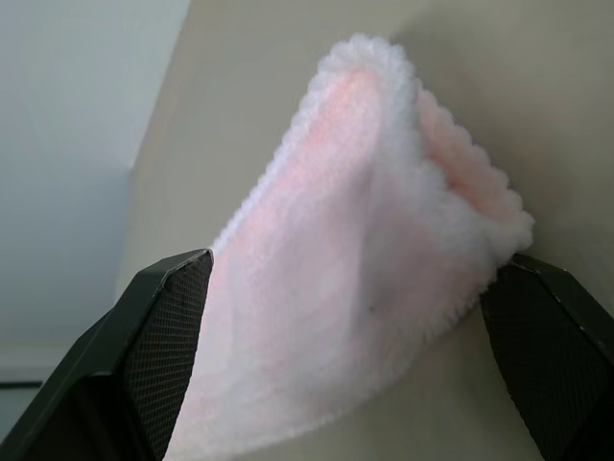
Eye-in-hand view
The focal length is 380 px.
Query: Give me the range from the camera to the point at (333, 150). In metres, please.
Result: 0.130
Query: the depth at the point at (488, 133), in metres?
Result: 0.092
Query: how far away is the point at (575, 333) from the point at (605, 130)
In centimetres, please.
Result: 4.3
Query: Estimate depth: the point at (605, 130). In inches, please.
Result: 3.0
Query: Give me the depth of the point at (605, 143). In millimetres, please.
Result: 76
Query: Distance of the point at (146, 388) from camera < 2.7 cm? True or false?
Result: False
